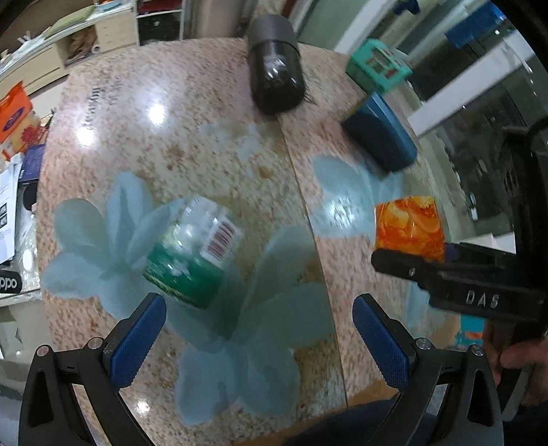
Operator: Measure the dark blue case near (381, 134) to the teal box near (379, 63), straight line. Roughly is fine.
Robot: 16 centimetres
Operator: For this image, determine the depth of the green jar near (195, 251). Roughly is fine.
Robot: 14 centimetres
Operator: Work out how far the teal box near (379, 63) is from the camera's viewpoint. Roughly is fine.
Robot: 28 centimetres
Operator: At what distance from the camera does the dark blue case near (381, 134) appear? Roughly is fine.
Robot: 26 centimetres
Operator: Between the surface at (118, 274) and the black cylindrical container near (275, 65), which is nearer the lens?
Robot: the surface at (118, 274)
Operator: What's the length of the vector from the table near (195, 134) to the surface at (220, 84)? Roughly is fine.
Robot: 10 centimetres
